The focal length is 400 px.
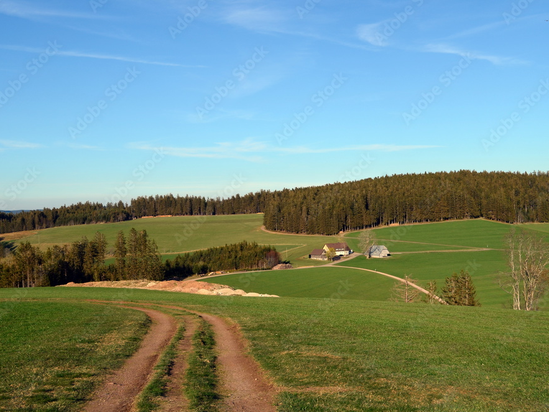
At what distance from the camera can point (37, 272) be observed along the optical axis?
72713 mm

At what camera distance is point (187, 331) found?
20.2 metres

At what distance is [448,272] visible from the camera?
7473 centimetres

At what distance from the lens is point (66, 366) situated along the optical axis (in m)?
13.2

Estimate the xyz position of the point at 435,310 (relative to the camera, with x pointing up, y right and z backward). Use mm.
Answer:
(-7493, 11552, -28833)

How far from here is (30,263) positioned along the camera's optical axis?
237ft

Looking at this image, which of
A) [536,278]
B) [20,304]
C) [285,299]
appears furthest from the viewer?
[536,278]

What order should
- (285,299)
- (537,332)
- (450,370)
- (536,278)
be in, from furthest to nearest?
(536,278) → (285,299) → (537,332) → (450,370)

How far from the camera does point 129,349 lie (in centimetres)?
1596

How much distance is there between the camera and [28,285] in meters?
71.9

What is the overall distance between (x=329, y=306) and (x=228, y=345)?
47.3 feet

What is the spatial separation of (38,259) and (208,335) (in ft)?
225

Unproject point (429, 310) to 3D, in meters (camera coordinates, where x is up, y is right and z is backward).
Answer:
(-7.49, 11.03, -28.64)

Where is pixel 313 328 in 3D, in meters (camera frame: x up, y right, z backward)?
(-6.32, 2.02, -20.63)

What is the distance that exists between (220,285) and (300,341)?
36764 millimetres

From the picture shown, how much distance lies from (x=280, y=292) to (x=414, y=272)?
2812 centimetres

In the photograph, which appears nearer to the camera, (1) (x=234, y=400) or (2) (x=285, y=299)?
(1) (x=234, y=400)

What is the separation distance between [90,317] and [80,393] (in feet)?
44.1

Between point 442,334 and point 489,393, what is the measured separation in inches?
330

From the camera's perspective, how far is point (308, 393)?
11.2 m

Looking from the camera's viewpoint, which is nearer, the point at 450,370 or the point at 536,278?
the point at 450,370

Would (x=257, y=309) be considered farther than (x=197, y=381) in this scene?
Yes

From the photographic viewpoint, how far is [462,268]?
77294 millimetres
